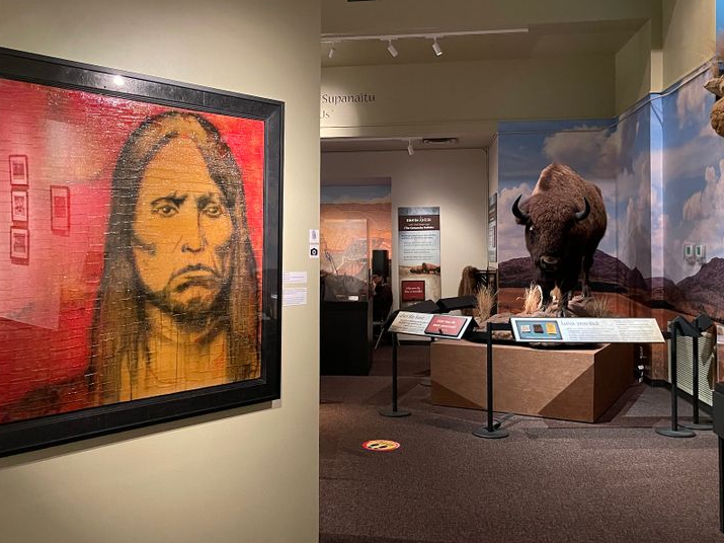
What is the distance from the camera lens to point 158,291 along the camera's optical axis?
9.04 ft

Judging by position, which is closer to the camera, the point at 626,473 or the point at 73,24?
the point at 73,24

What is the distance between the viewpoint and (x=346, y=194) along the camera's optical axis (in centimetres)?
1209

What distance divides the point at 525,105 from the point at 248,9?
725 cm

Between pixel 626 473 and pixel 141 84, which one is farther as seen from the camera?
pixel 626 473

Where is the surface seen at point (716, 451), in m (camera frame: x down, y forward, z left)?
(1.37, 5.31, -2.71)

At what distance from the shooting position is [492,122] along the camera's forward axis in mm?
9705

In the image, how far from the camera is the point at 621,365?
7142 mm

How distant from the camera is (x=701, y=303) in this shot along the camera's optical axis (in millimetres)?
6707

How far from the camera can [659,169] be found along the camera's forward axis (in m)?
7.63

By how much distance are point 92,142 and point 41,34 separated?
42 cm

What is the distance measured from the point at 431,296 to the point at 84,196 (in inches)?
385

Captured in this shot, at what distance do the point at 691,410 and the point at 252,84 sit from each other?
218 inches

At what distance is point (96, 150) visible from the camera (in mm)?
2537

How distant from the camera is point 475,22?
7.73 m

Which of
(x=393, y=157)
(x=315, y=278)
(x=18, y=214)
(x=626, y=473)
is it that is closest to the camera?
(x=18, y=214)

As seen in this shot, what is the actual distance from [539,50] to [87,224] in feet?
26.3

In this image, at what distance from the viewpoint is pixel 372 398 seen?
23.8ft

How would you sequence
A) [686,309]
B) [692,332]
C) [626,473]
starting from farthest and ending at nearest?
[686,309]
[692,332]
[626,473]

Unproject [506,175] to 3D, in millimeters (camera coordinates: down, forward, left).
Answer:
(-1374, 9662, -2069)

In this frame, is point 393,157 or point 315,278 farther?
point 393,157

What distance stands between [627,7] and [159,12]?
634 centimetres

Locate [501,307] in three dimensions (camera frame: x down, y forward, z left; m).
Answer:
(0.51, 9.79, -2.00)
